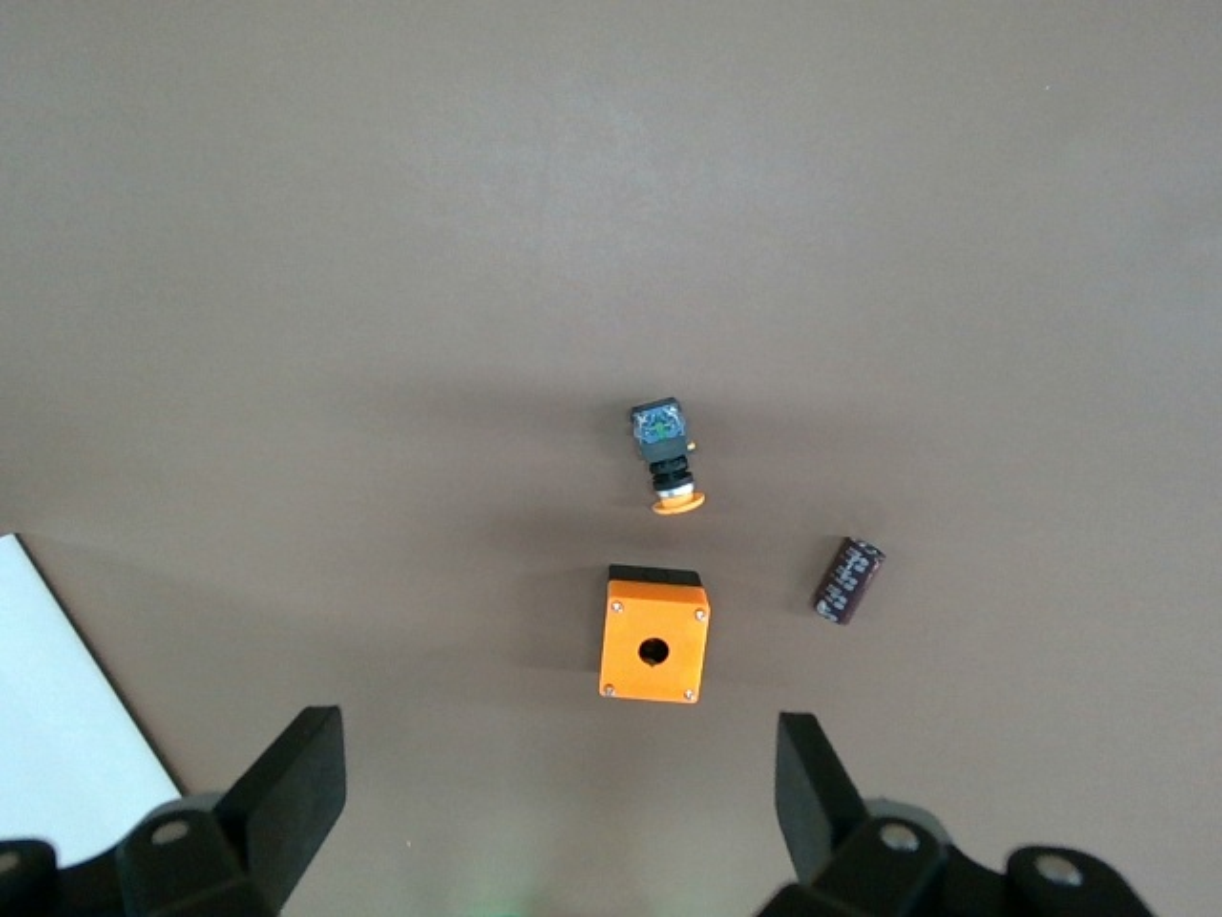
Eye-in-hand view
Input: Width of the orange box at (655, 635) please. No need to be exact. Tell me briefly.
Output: Just about 3 inches.
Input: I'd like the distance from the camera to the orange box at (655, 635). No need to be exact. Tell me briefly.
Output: Approximately 20 inches.
